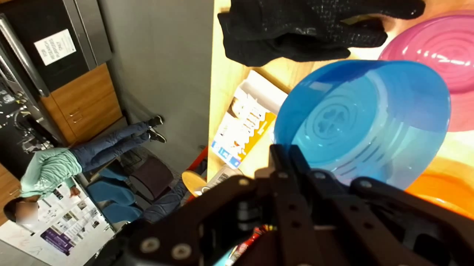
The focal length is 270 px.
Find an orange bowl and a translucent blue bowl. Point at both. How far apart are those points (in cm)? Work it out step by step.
Orange bowl: pixel (448, 190), depth ≈ 34.9 cm
Translucent blue bowl: pixel (335, 114), depth ≈ 19.4 cm
Gap in the image plane ≈ 21.8 cm
Depth gap = 34.9 − 19.4 = 15.5 cm
Total distance = √(gap in the image plane² + depth gap²) = √(21.8² + 15.5²) = 26.7 cm
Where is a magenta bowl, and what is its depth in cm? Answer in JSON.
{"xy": [440, 52], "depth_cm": 27.7}
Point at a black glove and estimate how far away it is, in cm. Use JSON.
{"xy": [281, 33], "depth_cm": 31.4}
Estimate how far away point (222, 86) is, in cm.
52.3
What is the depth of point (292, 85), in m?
0.42
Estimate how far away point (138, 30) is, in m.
2.37
